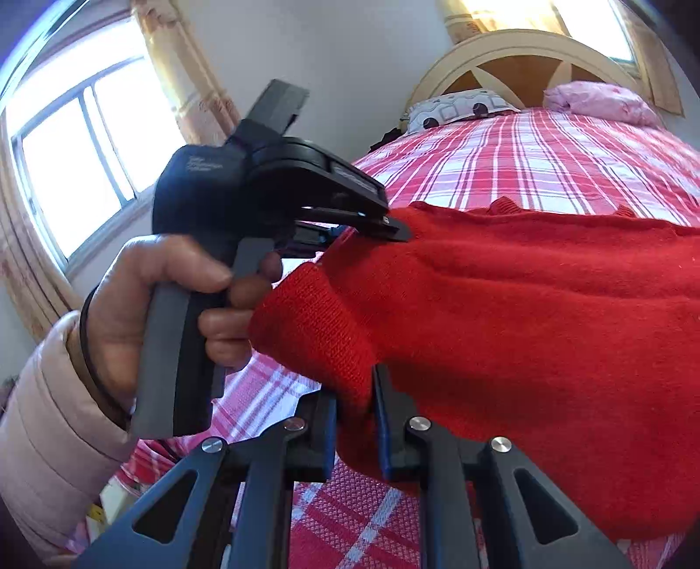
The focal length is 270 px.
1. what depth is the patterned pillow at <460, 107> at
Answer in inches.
38.7 inches.
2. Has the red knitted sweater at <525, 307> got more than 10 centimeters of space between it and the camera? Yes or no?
Yes.
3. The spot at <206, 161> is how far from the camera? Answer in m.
0.085 meters.
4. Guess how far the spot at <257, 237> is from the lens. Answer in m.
0.124 meters.
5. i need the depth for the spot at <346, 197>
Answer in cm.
12.1 centimeters.
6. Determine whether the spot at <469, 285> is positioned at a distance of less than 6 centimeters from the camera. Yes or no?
No.
